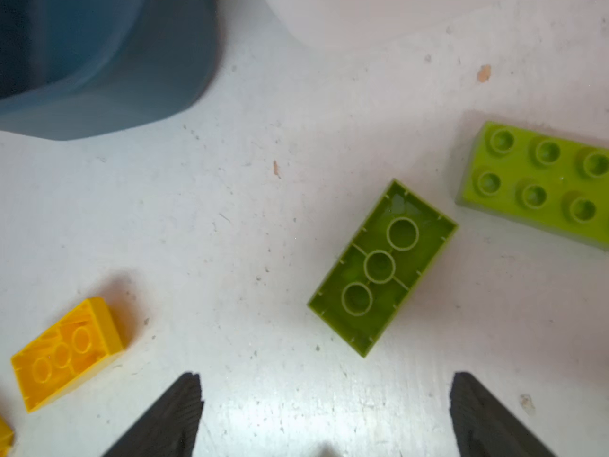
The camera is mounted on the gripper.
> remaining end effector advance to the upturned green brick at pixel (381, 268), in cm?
About 5 centimetres, forward only.
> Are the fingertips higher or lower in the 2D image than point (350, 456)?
The fingertips are higher in the 2D image.
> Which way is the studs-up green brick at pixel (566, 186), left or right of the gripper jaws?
Right for the studs-up green brick at pixel (566, 186).
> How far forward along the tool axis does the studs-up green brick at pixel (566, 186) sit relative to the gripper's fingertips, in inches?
About 2 inches, forward only.
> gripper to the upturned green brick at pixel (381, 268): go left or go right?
Right, that's it.
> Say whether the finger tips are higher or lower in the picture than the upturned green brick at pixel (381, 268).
In the picture, the finger tips appear lower than the upturned green brick at pixel (381, 268).
